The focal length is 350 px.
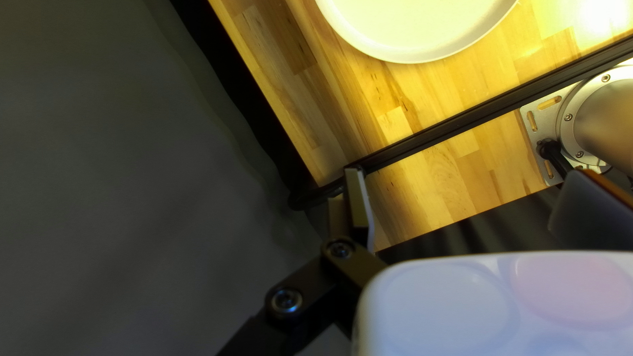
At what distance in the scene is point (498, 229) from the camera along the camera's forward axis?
518mm

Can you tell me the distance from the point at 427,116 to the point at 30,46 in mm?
432

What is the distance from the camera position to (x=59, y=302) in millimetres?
252

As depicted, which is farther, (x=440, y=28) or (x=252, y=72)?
(x=252, y=72)

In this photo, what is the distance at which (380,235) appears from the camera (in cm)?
54.2

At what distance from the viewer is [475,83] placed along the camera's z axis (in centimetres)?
44.1

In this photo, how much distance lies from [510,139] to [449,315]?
0.474 meters

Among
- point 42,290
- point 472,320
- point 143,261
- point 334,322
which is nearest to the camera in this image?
point 472,320

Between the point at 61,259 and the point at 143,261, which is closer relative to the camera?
the point at 61,259

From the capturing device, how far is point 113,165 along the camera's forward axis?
33.8 cm

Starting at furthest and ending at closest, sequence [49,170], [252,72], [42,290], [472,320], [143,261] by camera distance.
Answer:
[252,72], [143,261], [49,170], [42,290], [472,320]

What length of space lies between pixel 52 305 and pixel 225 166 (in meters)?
0.293

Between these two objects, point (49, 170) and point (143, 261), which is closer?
point (49, 170)

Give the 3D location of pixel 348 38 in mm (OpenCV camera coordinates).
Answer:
(42, -179, 419)

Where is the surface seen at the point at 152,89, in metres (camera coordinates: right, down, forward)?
(-0.201, -0.122, 0.435)

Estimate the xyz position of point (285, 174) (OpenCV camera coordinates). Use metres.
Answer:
(-0.053, -0.024, 0.649)

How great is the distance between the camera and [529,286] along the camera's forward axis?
0.231 feet

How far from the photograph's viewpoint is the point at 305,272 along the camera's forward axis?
0.334 ft

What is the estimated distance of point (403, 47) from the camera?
16.80 inches

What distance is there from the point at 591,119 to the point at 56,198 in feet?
1.781

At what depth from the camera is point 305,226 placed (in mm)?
635

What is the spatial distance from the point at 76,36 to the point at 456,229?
1.759 feet

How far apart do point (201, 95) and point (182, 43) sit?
0.088 meters
